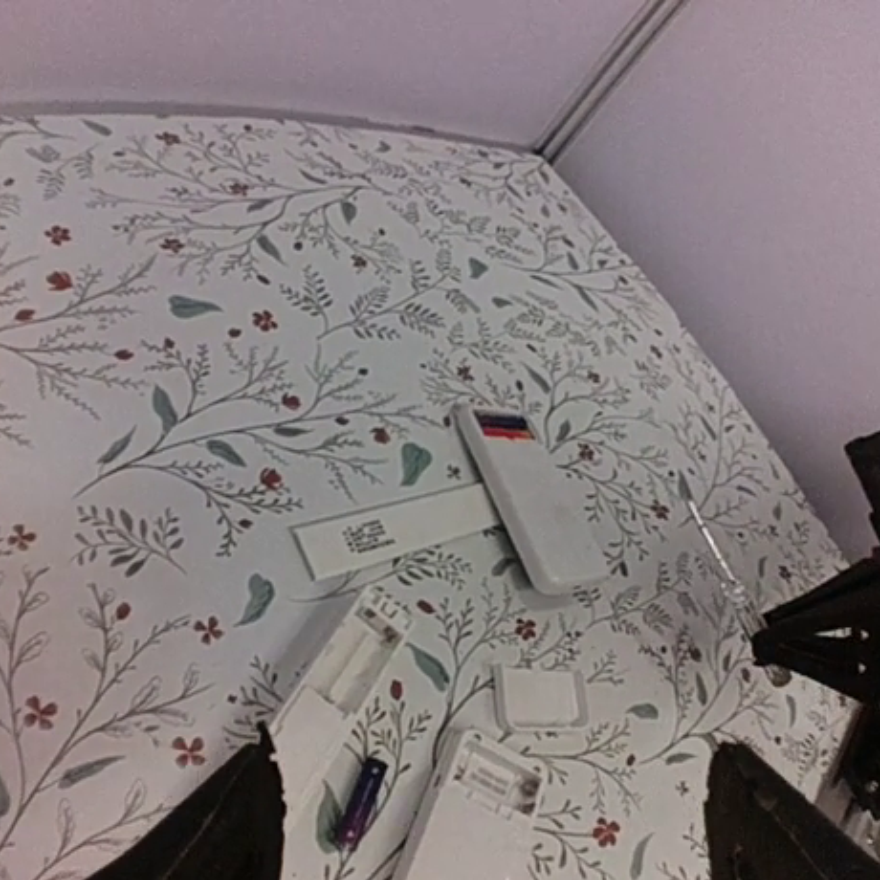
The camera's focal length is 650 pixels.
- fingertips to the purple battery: 19 centimetres
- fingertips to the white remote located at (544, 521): 28 centimetres
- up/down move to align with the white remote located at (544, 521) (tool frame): down by 11 centimetres
